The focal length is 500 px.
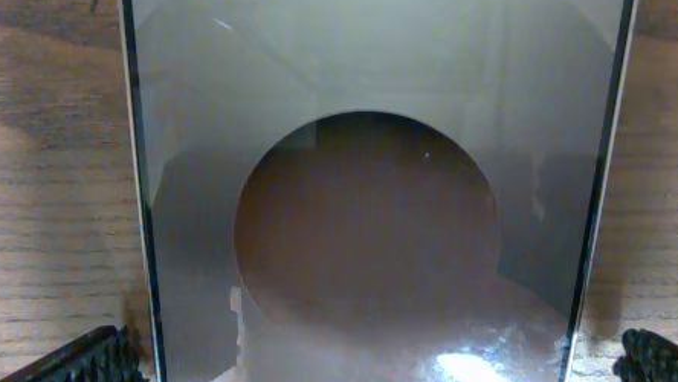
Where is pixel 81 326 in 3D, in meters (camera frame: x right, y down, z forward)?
(-0.051, 0.027, 0.104)

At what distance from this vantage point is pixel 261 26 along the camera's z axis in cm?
7.4

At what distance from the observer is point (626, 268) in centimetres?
9.2

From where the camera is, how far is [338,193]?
8.2 centimetres

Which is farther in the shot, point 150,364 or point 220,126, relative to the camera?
point 150,364

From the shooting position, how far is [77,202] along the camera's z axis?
95 mm

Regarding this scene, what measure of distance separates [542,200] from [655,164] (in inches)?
1.03

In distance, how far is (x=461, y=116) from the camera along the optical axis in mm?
76

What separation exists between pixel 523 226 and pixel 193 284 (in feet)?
0.188

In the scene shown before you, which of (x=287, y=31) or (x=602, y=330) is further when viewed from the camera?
(x=602, y=330)

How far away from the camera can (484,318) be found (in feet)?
0.286

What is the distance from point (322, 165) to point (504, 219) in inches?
1.24

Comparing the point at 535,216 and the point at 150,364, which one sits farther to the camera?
the point at 150,364

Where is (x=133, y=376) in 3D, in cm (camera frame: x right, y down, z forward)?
(-3.8, 3.4, 9.6)

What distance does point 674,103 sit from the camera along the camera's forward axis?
0.082m

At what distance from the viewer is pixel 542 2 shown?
7.0 centimetres

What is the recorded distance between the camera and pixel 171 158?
82mm

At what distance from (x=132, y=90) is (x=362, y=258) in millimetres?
45

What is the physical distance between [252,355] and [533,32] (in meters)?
0.073

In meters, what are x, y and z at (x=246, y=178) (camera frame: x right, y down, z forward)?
(-0.015, -0.002, 0.082)

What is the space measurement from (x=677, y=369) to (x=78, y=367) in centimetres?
9.3
